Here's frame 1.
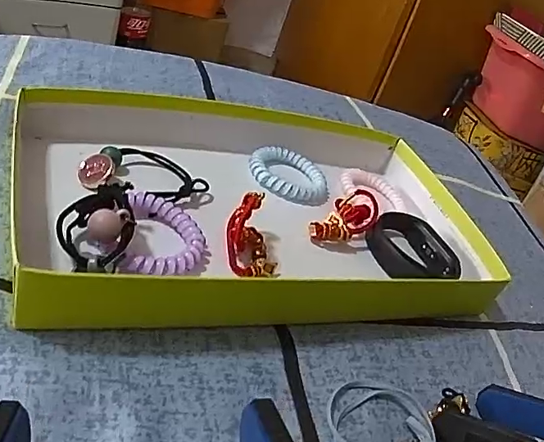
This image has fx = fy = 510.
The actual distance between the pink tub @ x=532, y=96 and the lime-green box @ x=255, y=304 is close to 109.1 centimetres.
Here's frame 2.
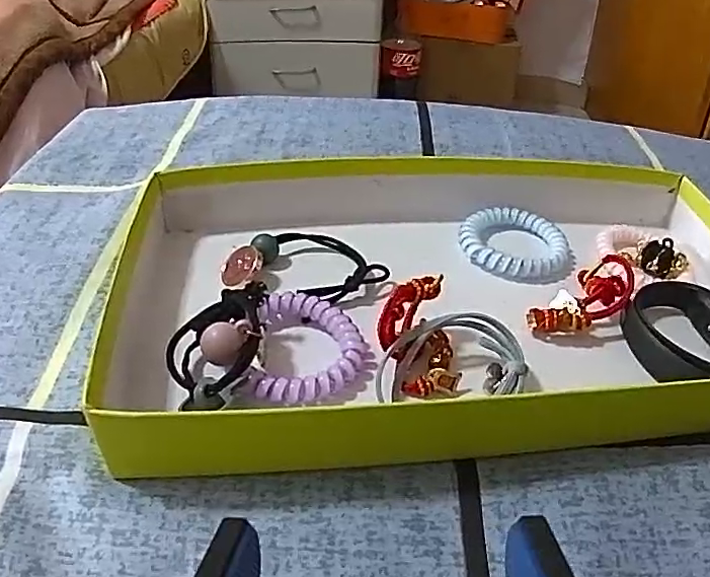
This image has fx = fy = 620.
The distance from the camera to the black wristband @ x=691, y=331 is 25.1 centimetres.
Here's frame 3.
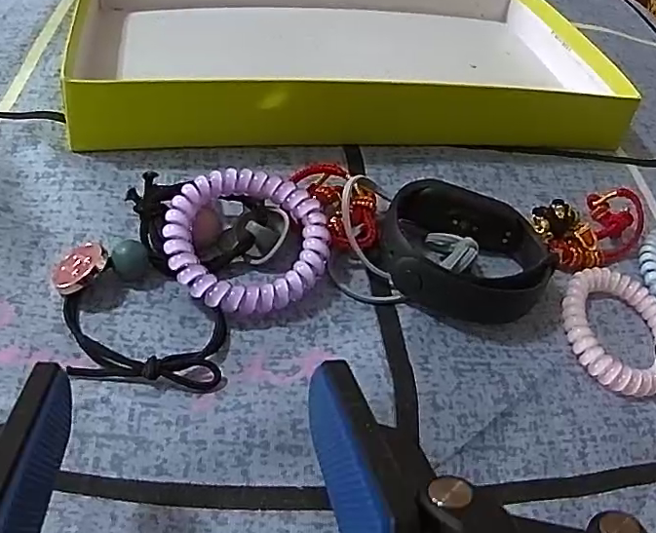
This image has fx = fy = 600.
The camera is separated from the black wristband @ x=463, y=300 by 18.7 centimetres.
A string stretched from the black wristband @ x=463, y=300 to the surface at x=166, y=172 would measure 12.2 centimetres.
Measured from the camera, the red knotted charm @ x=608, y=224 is 23.8 centimetres away.
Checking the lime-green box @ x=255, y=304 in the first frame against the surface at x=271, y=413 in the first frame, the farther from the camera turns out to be the lime-green box @ x=255, y=304 in the first frame.
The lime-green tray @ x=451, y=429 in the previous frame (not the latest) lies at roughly 18.3 centimetres from the camera.
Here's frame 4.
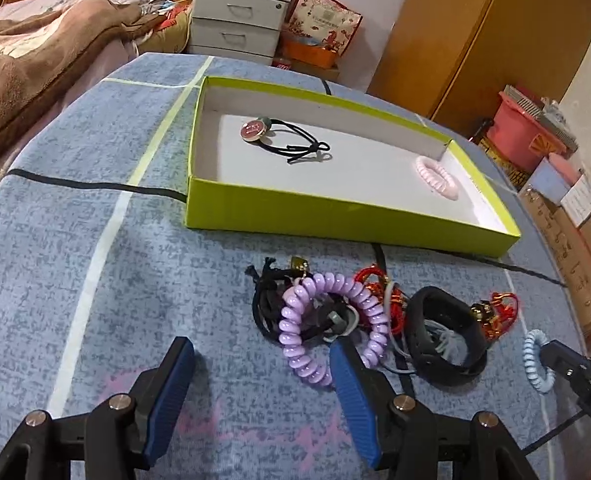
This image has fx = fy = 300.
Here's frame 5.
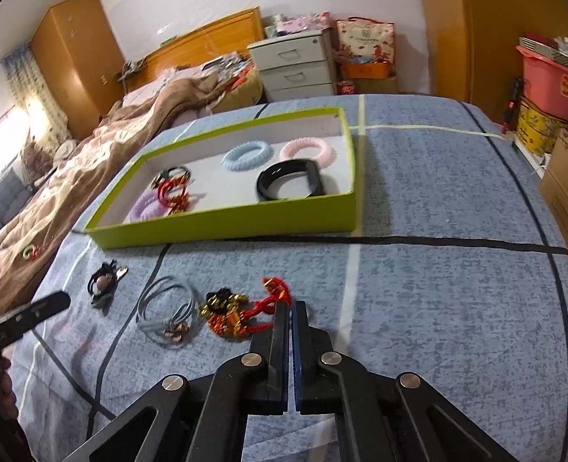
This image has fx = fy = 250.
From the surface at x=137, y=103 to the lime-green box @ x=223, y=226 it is 195.5 centimetres.
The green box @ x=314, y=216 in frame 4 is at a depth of 16.1 centimetres.
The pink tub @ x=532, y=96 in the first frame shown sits 103.7 centimetres from the camera.
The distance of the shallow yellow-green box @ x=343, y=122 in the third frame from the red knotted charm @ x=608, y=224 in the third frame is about 12.3 centimetres.
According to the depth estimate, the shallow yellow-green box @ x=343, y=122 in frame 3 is 24.1 centimetres from the camera.
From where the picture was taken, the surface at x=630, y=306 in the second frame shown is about 24.0 centimetres away.
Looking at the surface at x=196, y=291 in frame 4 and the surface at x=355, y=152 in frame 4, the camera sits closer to the surface at x=196, y=291 in frame 4.
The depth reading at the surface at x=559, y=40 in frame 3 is 33.2 centimetres.
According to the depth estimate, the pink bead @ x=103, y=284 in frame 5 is 18.4 centimetres from the camera.
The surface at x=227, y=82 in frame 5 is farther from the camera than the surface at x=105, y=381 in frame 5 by 100.4 centimetres.
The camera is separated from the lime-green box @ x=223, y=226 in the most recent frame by 17.8 centimetres.
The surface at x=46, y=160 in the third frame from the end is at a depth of 21.6 centimetres.
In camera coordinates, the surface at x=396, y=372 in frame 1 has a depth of 23.5 centimetres.
